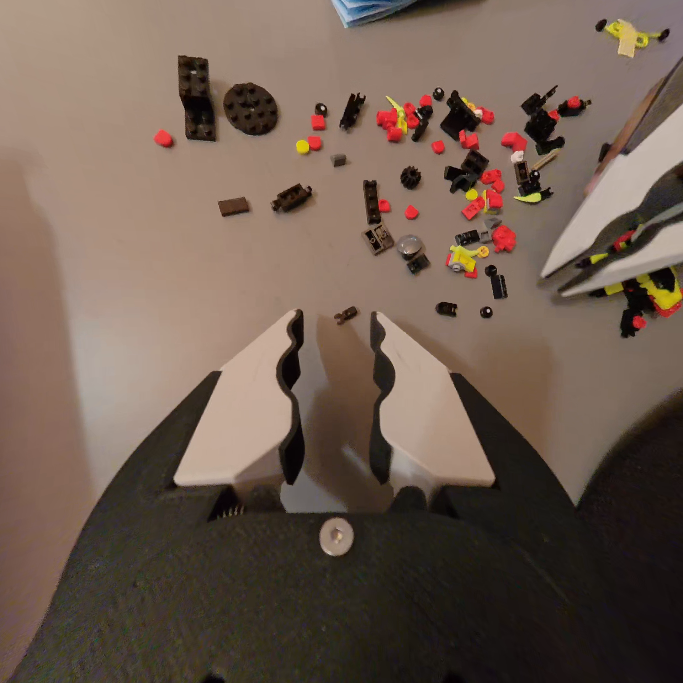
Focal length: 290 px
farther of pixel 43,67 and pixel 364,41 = pixel 364,41
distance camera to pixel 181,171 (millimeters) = 168
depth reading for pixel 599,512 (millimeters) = 183
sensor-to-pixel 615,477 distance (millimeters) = 190
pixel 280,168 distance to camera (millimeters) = 179
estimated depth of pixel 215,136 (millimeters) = 172
